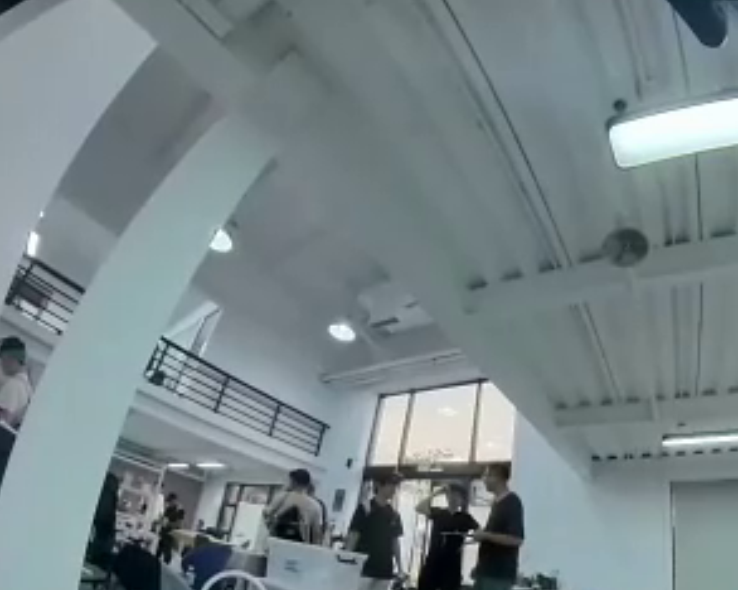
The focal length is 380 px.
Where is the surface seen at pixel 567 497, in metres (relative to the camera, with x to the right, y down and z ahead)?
(2.735, 2.778, 4.293)

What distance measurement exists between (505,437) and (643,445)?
2427mm

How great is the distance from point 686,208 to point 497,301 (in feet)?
3.852

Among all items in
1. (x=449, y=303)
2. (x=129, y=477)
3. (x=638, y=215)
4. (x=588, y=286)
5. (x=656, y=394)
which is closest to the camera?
(x=638, y=215)

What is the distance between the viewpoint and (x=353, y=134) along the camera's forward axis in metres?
1.819

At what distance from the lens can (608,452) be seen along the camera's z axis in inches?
161.51

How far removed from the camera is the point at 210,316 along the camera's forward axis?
7.947 meters

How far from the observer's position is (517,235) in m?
2.021

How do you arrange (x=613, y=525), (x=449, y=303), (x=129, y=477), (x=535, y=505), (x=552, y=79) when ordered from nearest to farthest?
(x=552, y=79), (x=449, y=303), (x=613, y=525), (x=535, y=505), (x=129, y=477)

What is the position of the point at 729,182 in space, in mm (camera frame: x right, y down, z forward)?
(1548, -651, 1300)

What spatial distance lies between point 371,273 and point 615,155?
5735 mm

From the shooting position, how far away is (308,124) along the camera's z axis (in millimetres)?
1618

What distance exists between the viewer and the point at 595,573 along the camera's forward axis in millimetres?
3387

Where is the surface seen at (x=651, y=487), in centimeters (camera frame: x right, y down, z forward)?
(369.0, 240.4, 364.8)

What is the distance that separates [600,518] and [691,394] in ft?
8.266

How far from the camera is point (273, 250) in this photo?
7121mm

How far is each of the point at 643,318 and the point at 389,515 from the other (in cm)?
258.7

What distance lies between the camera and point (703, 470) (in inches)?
130.18

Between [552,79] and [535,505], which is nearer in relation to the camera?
[552,79]

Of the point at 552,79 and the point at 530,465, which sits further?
the point at 530,465

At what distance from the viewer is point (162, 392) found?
6.258 meters

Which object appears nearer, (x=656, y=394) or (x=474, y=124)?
(x=474, y=124)

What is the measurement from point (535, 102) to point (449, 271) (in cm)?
105.1
